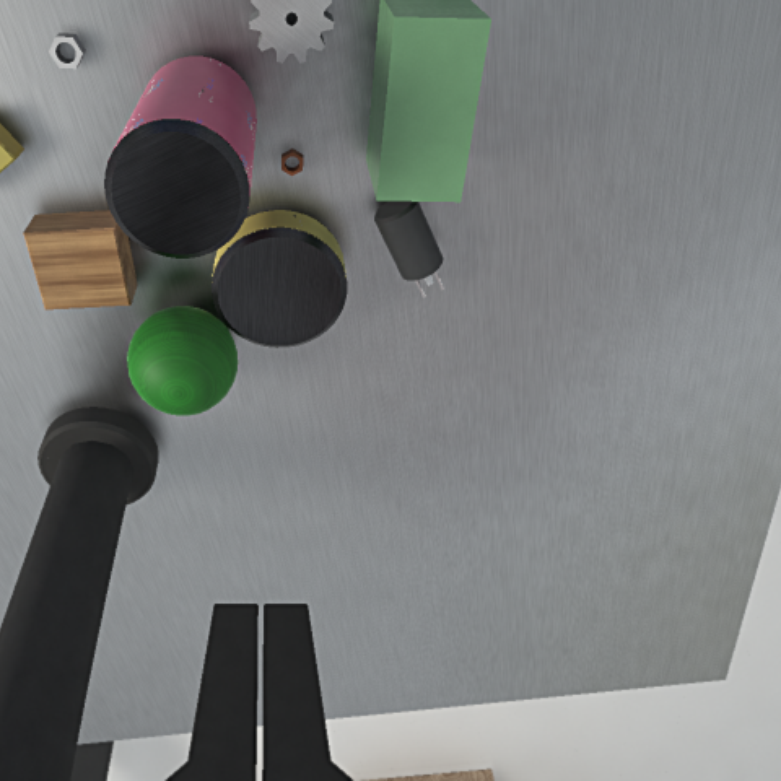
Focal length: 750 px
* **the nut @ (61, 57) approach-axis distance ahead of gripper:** 363 millimetres
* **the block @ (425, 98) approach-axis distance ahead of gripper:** 302 millimetres
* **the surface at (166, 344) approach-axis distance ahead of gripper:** 319 millimetres
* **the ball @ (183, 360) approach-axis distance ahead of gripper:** 312 millimetres
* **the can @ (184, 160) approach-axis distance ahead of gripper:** 245 millimetres
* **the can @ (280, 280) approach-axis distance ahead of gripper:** 339 millimetres
